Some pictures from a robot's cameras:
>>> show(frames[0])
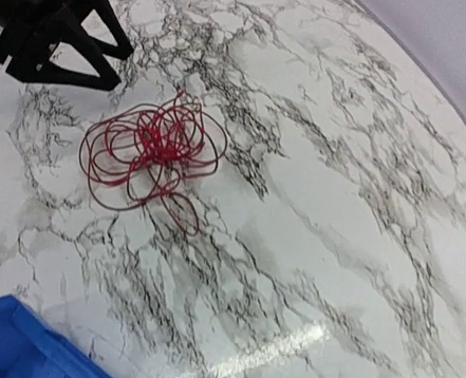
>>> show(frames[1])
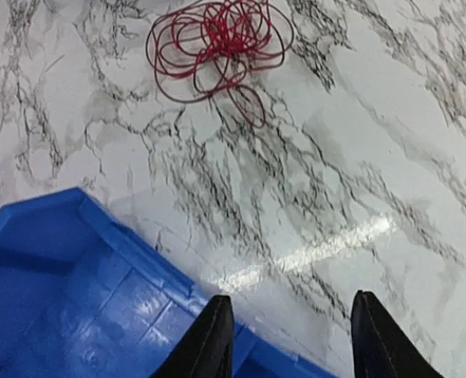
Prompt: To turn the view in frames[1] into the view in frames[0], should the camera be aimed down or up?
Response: up

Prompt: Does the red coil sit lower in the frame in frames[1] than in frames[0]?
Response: no

